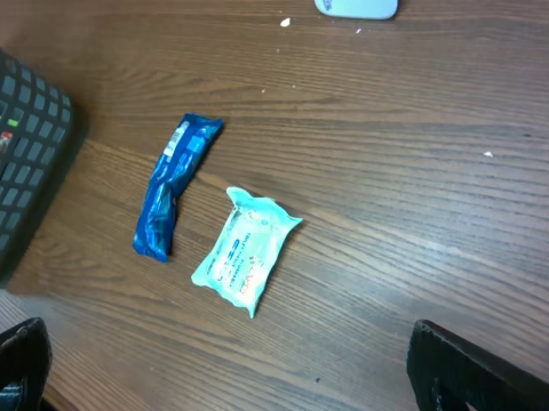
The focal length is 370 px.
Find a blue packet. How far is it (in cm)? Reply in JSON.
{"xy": [198, 129], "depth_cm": 44.9}
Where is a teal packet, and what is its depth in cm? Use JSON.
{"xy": [233, 270], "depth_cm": 39.8}
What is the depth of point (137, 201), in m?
0.504
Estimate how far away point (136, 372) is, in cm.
45.5
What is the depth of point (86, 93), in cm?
59.3
